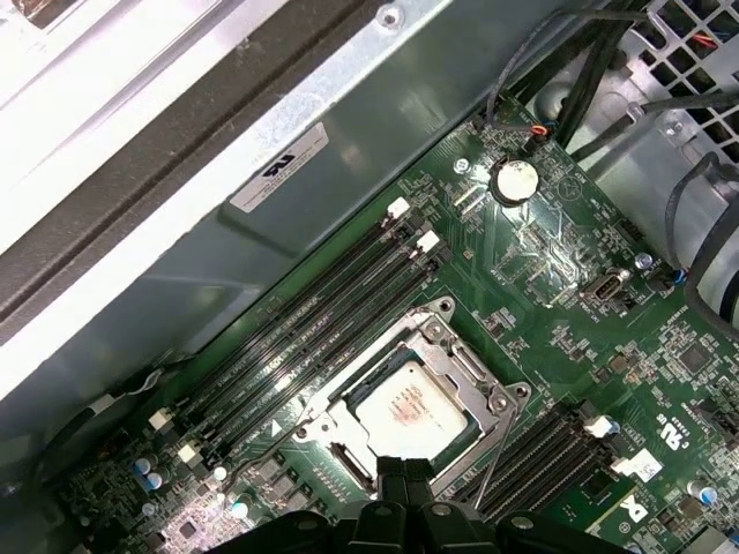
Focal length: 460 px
[request] Tell me the distance from the viewpoint to the silvery cpu cover. Measure in centimetres. Format: JSON
[reply] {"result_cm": 21.7}
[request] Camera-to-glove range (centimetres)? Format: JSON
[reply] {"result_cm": null}
